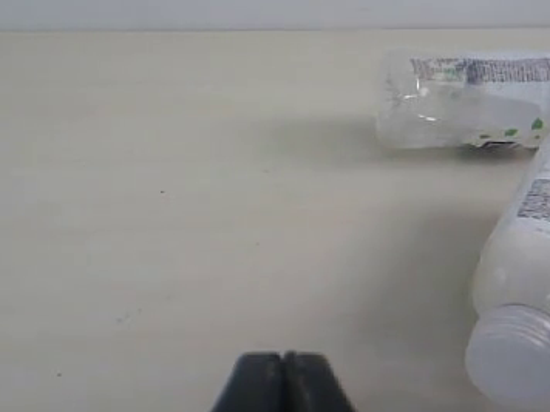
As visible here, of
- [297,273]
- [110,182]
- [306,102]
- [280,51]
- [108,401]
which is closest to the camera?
[108,401]

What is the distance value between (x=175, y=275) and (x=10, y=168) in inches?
5.94

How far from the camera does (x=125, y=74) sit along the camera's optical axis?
596 mm

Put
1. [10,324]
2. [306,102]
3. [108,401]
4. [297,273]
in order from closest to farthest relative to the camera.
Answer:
[108,401]
[10,324]
[297,273]
[306,102]

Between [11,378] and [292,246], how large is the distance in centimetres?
16.2

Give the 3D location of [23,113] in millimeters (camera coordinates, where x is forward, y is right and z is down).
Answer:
(541, -177, -66)

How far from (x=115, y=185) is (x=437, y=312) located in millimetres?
211

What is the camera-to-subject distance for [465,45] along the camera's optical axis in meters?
0.665

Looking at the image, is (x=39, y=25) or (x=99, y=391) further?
(x=39, y=25)

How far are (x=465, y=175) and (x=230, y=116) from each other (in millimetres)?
171

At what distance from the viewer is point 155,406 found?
334 mm

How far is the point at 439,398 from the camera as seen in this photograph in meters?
0.342

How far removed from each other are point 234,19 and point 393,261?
33.3 centimetres

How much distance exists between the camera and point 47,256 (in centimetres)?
41.4

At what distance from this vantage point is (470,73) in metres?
0.477

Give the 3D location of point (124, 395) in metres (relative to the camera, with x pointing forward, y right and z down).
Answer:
(0.338, -0.067, 0.084)

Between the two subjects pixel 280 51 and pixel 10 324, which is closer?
pixel 10 324

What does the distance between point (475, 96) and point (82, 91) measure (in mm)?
285

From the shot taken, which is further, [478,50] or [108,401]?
[478,50]

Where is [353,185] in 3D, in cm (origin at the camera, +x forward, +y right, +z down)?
(47.9, 4.9, -1.3)

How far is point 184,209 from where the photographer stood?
453 millimetres

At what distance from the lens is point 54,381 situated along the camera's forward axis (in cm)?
34.3

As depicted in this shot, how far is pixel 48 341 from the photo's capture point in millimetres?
363
